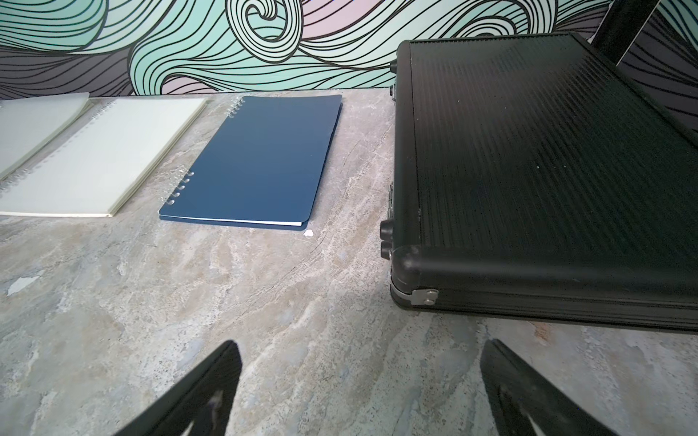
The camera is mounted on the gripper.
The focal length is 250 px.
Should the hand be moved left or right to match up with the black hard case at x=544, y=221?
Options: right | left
right
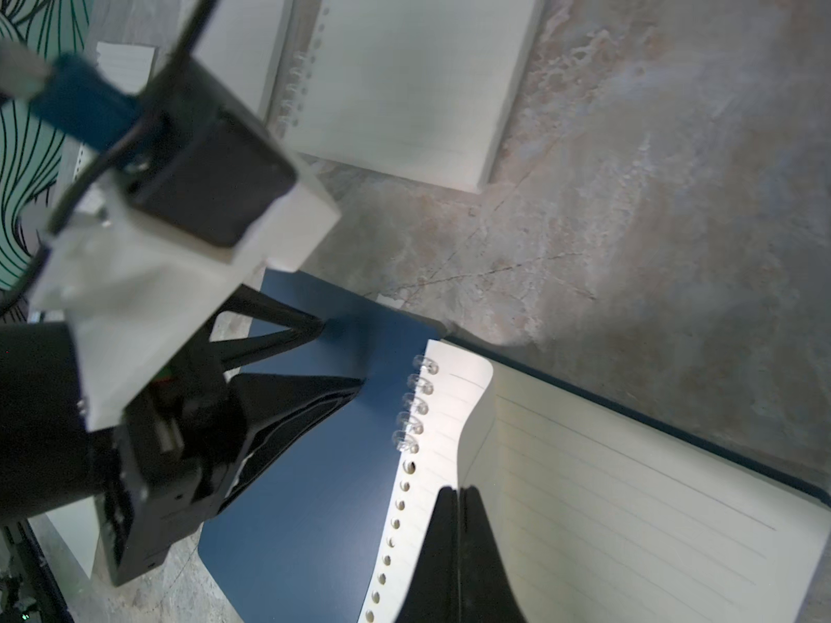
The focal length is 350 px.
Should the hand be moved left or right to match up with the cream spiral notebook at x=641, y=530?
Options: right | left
right
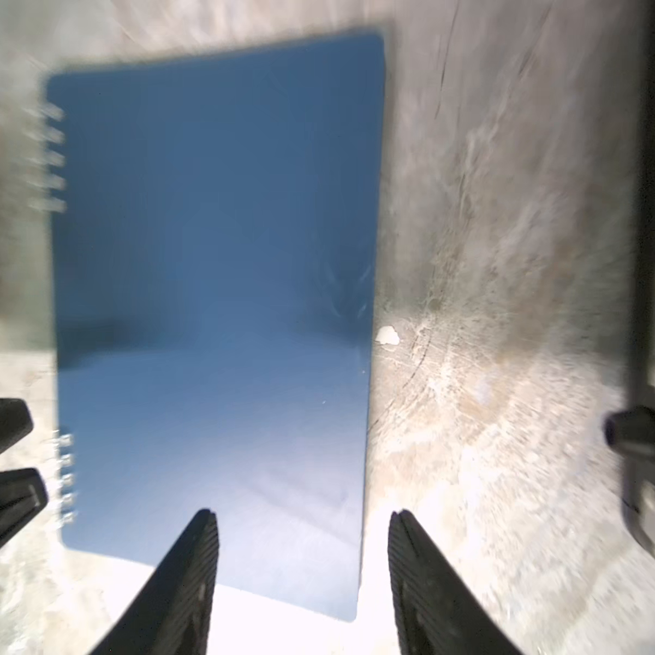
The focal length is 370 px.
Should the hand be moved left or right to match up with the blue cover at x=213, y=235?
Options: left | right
left
